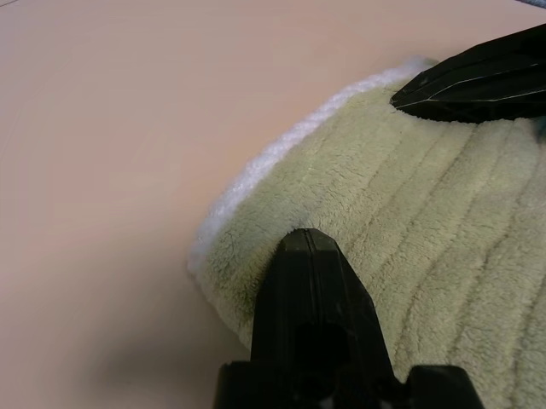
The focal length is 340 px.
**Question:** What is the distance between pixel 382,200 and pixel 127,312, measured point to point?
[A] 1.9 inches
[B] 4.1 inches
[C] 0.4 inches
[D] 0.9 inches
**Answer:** B

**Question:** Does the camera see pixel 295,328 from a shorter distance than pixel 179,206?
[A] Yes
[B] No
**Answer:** A

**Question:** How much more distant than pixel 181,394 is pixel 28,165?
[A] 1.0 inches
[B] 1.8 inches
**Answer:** B

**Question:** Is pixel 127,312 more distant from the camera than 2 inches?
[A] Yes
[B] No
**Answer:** A

